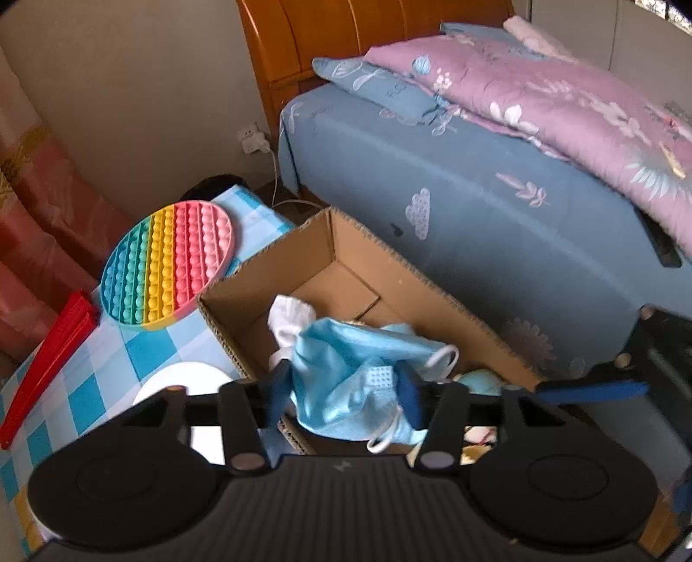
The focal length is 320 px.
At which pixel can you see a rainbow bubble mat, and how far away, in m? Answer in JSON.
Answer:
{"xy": [168, 263], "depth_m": 0.344}

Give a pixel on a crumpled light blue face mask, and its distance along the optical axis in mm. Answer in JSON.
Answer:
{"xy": [346, 380], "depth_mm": 136}

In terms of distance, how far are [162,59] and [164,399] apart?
105.8cm

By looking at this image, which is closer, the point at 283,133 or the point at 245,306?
the point at 245,306

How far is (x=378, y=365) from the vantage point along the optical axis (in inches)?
5.33

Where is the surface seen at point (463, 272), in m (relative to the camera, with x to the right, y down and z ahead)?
(0.264, -0.041, 0.674)

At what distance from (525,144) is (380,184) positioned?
37.0 cm

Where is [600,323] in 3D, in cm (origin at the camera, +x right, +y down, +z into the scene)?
(45.5, 5.8, 43.5)

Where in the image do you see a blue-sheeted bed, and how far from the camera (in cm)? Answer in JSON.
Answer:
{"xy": [475, 194], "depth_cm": 54.2}

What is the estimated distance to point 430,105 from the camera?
707mm

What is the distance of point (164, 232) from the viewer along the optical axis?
375mm

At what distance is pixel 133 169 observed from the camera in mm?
832

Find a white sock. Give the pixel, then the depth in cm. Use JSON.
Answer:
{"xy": [289, 315], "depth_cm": 24.6}

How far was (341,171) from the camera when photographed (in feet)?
2.71

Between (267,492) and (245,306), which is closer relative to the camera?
(267,492)

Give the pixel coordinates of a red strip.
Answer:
(47,354)

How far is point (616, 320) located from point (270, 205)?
1121mm

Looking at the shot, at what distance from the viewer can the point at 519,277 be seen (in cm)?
54.9

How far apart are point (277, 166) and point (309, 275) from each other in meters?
0.89

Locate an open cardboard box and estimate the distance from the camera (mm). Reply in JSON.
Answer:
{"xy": [315, 247], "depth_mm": 282}

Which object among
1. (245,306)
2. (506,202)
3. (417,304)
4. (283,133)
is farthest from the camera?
(283,133)

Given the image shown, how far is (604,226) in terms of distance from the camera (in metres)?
0.45

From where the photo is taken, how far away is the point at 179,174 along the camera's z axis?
3.162 ft
